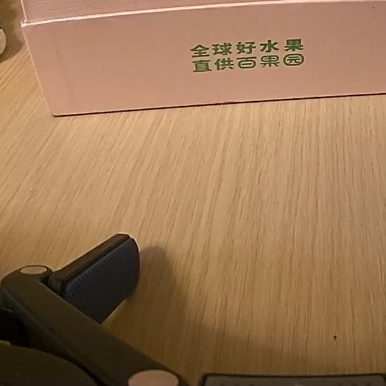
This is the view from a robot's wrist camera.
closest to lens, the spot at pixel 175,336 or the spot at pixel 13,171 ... the spot at pixel 175,336
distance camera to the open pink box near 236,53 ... 0.20 meters
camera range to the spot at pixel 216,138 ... 0.21 meters
